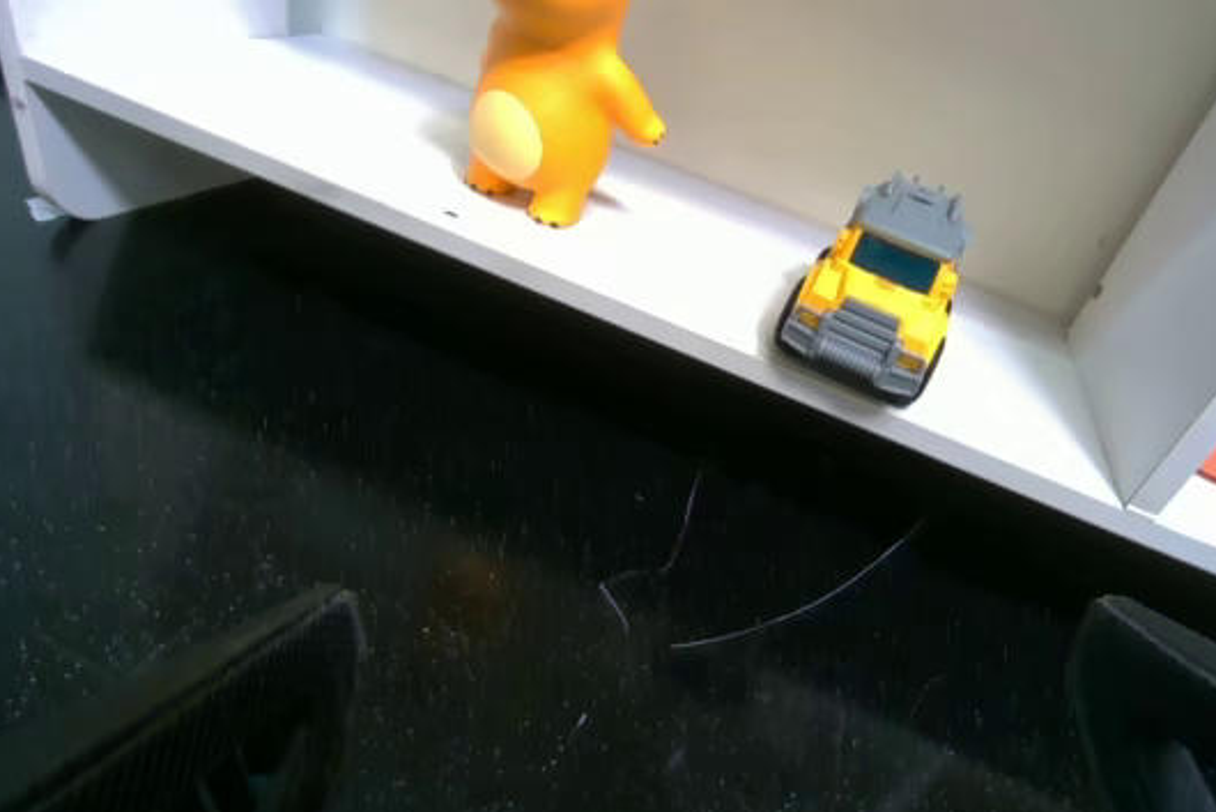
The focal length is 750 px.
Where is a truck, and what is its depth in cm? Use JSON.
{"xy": [879, 293], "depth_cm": 27.8}
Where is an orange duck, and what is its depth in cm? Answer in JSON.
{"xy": [548, 104], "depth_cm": 31.6}
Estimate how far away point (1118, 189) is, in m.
0.41
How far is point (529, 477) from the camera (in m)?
0.35
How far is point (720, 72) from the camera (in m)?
0.44
